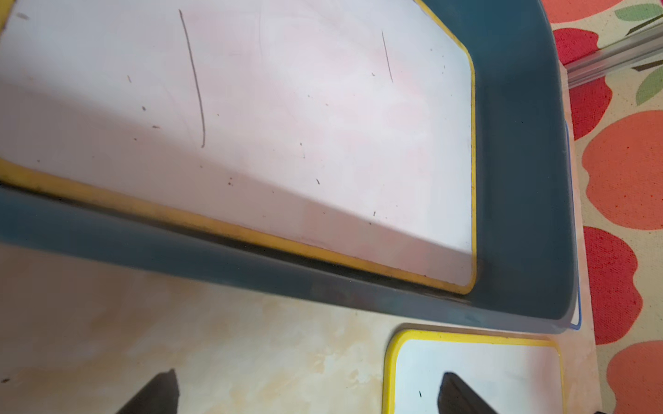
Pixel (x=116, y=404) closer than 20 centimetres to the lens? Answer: Yes
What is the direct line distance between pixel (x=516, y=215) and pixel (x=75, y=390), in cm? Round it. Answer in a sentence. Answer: Pixel (x=516, y=215) and pixel (x=75, y=390) sit about 29 centimetres from each other.
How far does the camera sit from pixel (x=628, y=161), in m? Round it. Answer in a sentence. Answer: From where the picture was taken, pixel (x=628, y=161) is about 0.56 metres away.
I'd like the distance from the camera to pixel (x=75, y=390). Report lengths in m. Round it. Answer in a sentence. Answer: Seen from the camera, pixel (x=75, y=390) lies at a depth of 0.10 metres.
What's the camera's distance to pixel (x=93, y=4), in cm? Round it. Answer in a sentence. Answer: The distance from the camera to pixel (x=93, y=4) is 11 centimetres.
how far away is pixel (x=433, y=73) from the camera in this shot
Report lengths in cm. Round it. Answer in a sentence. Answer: The range from the camera to pixel (x=433, y=73) is 26 centimetres.
